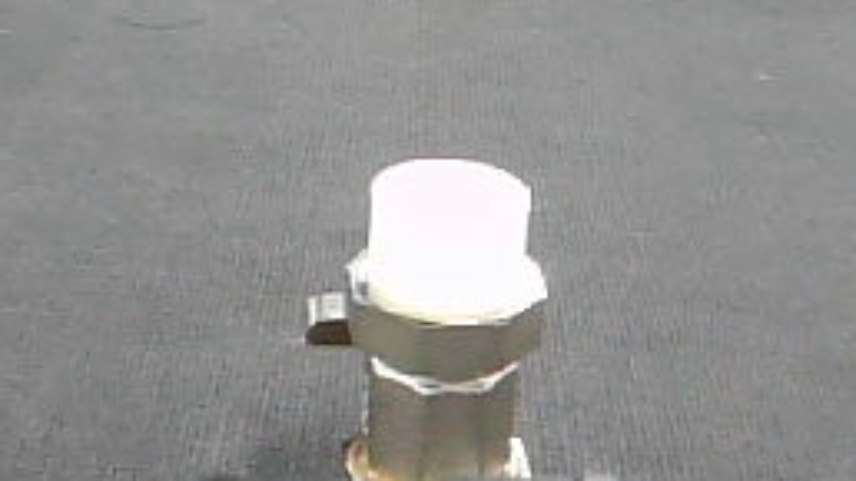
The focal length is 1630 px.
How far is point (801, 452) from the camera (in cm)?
40.5
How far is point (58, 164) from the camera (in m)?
0.55
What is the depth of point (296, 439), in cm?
39.6
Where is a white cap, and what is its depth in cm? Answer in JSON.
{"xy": [449, 260], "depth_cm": 30.6}
